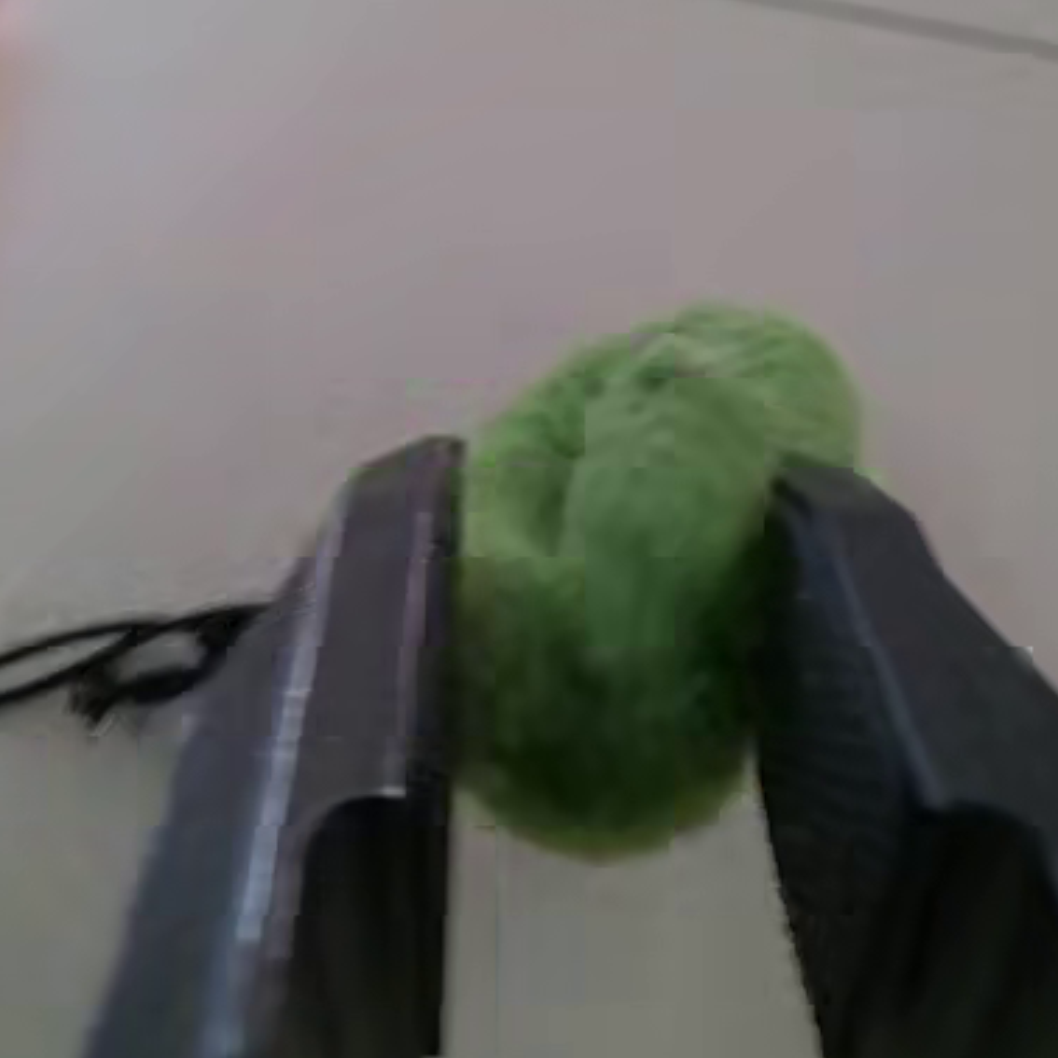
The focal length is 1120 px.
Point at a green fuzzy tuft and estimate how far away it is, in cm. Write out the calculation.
Location: (617, 491)
Edges: (466, 509), (760, 617)
Size in pixels = √((760 - 466)² + (617 - 509)²) = 313 px
Real size ≈ 2.4 cm
Depth = focal length × real size / size in pixels = 1120 × 2.4 / 313 = 8.6 cm
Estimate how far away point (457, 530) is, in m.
0.09
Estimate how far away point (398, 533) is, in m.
0.08
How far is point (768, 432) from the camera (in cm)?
8.8
